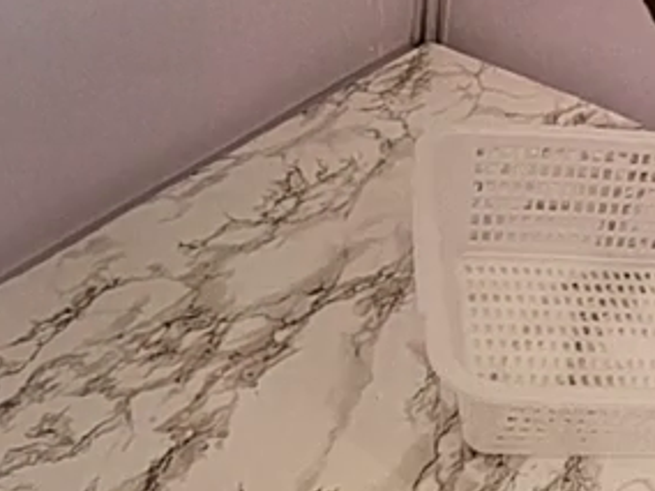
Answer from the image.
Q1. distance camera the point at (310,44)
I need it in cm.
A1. 81 centimeters

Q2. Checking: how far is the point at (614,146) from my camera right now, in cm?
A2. 58 centimeters

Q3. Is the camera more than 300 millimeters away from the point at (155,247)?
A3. Yes

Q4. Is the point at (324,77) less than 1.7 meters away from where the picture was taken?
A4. Yes

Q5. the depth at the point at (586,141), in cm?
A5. 58 centimeters

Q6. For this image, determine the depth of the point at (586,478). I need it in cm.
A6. 47 centimeters

